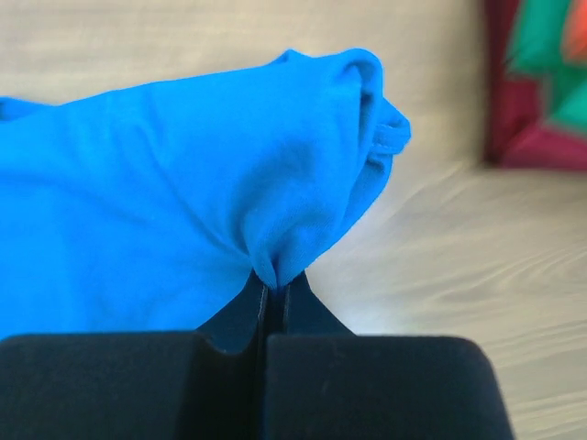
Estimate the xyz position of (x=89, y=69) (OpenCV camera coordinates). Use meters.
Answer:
(-0.114, -0.084, 0.196)

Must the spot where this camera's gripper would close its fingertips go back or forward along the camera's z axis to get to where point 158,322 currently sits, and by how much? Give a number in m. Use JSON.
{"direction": "forward", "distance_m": 0.037}

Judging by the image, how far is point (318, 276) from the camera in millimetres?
223

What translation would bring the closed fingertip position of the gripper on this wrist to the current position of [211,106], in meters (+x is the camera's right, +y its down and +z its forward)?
(-0.034, -0.074, 0.019)

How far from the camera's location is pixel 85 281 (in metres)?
0.186

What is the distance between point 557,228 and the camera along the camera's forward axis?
0.252 metres

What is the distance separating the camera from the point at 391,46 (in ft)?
0.742

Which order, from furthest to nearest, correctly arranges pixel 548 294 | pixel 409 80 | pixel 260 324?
pixel 548 294 > pixel 409 80 > pixel 260 324

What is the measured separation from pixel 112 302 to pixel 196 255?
0.052m

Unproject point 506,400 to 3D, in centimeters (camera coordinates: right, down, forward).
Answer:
(14.7, 12.5, 24.9)

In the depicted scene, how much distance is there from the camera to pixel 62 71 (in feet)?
0.635

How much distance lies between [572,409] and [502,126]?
0.702ft

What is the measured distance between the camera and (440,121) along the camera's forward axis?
0.234m

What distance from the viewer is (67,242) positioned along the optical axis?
0.183m

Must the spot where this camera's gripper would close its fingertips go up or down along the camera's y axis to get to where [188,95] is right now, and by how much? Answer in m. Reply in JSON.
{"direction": "up", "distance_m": 0.081}

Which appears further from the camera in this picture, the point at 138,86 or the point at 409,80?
the point at 409,80

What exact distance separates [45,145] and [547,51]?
0.253 meters

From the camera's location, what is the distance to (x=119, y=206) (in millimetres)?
182

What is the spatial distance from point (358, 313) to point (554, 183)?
0.549 ft

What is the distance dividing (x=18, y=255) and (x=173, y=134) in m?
0.102

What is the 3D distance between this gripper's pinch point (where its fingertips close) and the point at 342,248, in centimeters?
8.4

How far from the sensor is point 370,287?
0.229 metres

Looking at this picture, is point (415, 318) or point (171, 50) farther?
point (415, 318)

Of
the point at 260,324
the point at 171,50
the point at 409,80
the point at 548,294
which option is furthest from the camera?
the point at 548,294

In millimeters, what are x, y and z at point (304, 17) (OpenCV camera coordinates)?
(5, -123, 216)

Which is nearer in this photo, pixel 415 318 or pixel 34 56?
pixel 34 56
